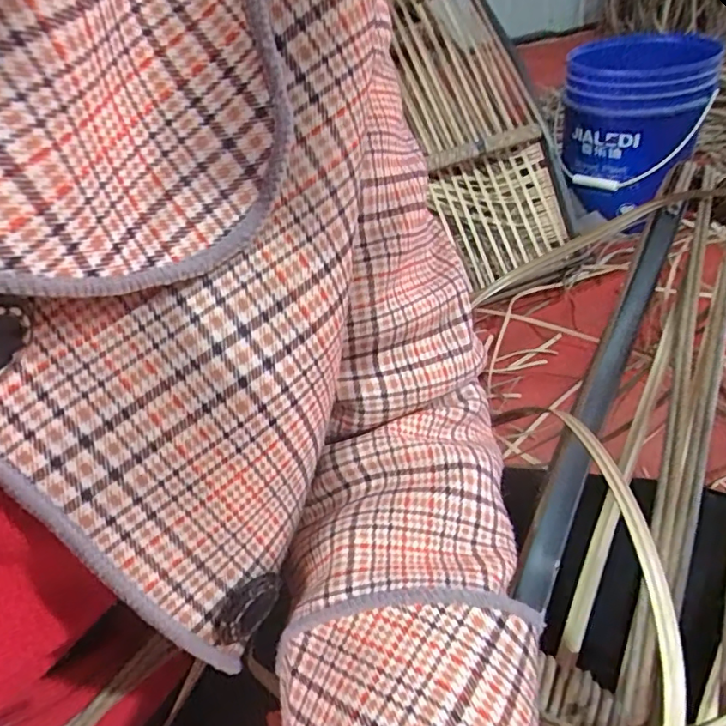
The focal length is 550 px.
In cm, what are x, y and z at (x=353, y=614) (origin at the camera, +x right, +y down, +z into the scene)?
(-0.3, 7.3, 15.9)

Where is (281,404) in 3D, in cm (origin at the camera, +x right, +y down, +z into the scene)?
(-2.4, 1.2, 16.1)

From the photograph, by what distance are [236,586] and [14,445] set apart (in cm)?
7.5

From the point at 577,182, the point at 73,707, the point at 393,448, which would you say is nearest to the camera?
the point at 393,448

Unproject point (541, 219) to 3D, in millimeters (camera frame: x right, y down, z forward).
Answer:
(368, -297, 1157)

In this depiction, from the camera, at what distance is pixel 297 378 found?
0.16 metres

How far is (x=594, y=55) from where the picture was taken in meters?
1.22

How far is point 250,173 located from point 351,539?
0.11 meters

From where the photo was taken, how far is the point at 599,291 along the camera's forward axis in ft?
3.77

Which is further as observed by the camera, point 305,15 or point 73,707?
point 73,707

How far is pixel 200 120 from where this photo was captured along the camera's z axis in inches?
5.53

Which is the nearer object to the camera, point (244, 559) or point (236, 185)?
point (236, 185)

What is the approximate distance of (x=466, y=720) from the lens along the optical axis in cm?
13.5

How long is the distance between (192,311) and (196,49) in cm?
6.4

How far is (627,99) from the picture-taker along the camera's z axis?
1178 millimetres

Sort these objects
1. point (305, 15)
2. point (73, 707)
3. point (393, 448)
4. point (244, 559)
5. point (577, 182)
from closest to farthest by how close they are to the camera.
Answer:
point (305, 15), point (244, 559), point (393, 448), point (73, 707), point (577, 182)

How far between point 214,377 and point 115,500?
4.2 cm

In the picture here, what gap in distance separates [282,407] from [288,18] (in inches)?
3.97

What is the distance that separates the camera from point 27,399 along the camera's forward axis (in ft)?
0.44

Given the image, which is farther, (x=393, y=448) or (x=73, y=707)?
(x=73, y=707)

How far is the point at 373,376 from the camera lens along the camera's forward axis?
201 mm

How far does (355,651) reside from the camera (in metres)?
0.15
